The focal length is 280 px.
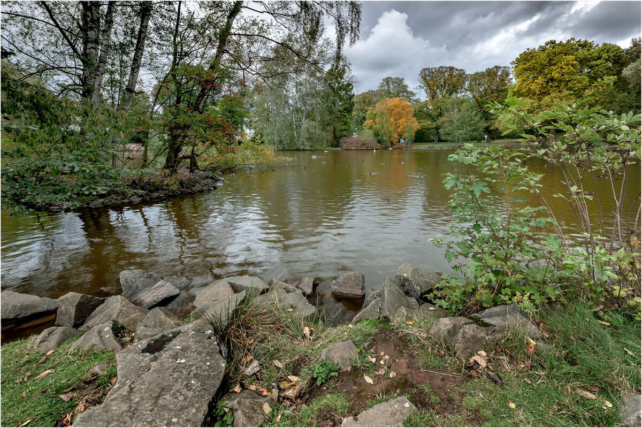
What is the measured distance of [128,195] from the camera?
483 inches

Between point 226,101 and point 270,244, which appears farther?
point 226,101

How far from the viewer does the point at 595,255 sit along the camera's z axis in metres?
2.57

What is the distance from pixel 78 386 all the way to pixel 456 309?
396cm

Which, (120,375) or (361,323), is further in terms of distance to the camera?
(361,323)

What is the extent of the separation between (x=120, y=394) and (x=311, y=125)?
4270cm

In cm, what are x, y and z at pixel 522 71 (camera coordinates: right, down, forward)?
(2218, -1564, 3067)

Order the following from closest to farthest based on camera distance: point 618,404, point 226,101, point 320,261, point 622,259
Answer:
1. point 618,404
2. point 622,259
3. point 320,261
4. point 226,101

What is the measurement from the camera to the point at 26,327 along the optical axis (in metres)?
4.15

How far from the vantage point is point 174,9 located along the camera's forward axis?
34.3 feet

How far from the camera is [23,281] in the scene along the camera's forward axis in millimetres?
5668

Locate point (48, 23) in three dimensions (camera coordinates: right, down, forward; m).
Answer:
(-6.50, -4.54, 6.65)

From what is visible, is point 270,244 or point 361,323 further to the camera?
point 270,244

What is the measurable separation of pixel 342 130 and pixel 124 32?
165 feet

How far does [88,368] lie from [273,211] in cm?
855

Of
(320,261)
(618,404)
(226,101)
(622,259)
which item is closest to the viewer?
(618,404)

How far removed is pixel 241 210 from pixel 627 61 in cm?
4184

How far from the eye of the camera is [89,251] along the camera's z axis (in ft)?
23.3

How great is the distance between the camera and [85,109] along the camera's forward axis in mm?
4117

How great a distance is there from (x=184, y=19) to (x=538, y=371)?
1456cm

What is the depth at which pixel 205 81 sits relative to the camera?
39.9 feet

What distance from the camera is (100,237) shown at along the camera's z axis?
8062mm

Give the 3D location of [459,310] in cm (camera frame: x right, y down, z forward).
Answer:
(169, 118, 340)
